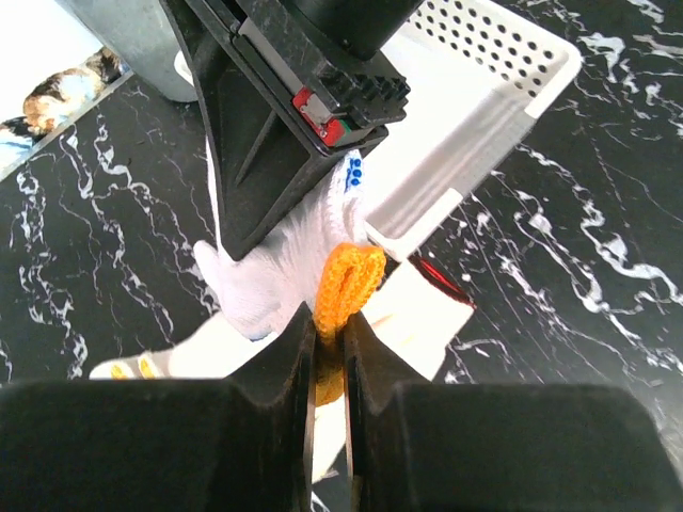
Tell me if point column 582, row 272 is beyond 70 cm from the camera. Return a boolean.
false
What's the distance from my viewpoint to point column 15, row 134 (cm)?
52.4 cm
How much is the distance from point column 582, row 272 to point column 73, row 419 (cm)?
38.9 cm
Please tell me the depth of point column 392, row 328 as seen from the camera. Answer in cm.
35.8 cm
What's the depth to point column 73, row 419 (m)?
0.032 m
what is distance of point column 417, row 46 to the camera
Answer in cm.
42.9 cm
